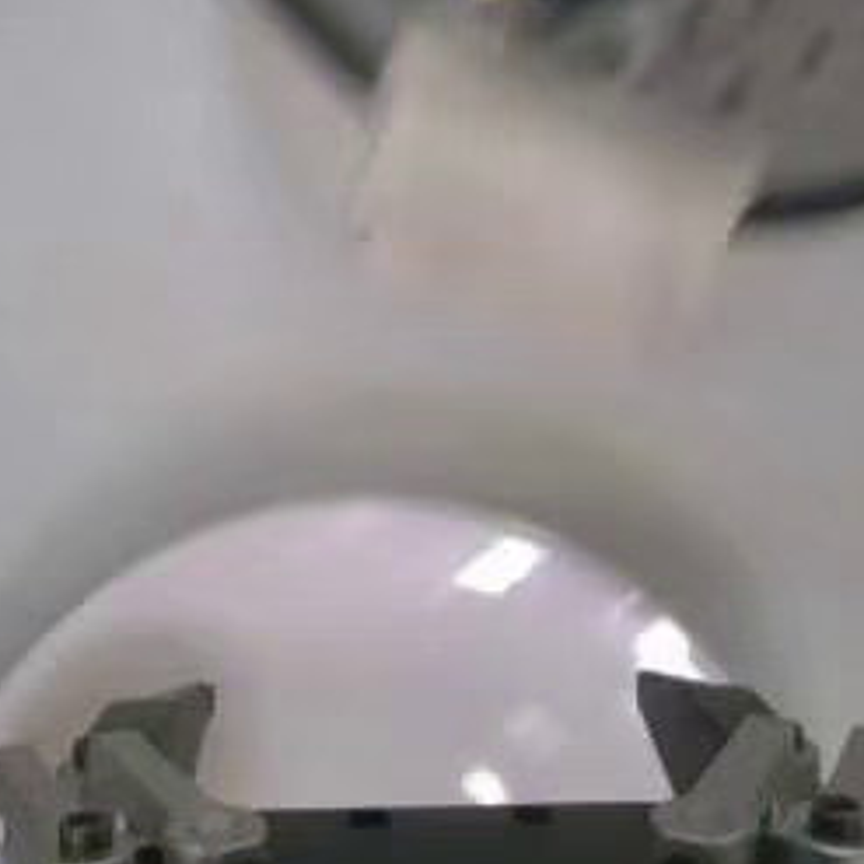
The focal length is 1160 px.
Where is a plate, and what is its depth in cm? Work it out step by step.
Position in the image: (327, 634)
Opposite edges: (33, 655), (694, 655)
Apparent size = 694 - 33 = 661 px
Real size: about 23.7 cm
Distance = focal length * real size / apparent size = 1160 * 23.7 / 661 = 41.6 cm
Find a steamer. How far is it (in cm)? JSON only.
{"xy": [676, 1], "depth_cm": 31.1}
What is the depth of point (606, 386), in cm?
45.6
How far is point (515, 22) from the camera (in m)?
0.306
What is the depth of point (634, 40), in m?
0.309
